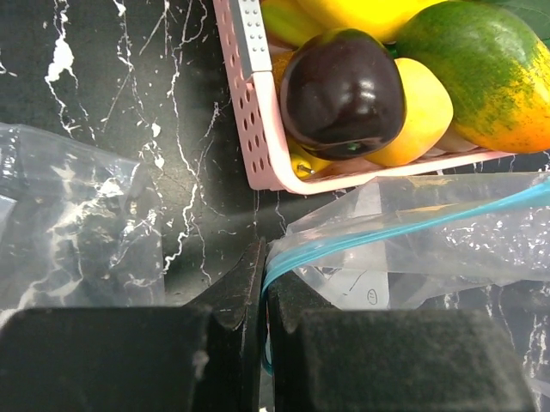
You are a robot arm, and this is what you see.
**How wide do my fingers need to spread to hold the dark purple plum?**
5.8 cm.

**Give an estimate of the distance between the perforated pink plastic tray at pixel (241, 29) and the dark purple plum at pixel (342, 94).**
6.3 cm.

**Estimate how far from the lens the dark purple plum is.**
14.8 cm.

